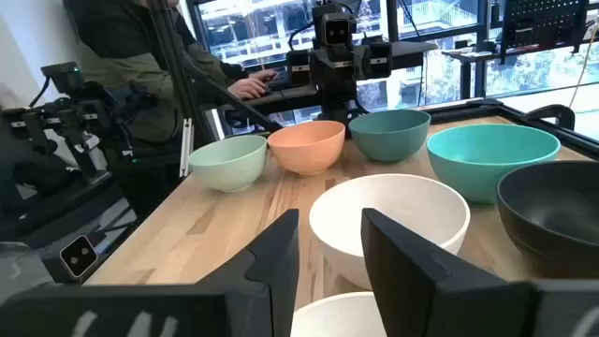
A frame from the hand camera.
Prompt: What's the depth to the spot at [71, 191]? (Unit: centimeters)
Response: 151.0

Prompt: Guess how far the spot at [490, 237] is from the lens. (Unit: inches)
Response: 13.4

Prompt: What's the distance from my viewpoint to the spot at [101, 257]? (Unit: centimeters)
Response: 42.6

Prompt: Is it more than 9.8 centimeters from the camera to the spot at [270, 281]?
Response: No

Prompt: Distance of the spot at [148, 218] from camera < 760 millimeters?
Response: Yes

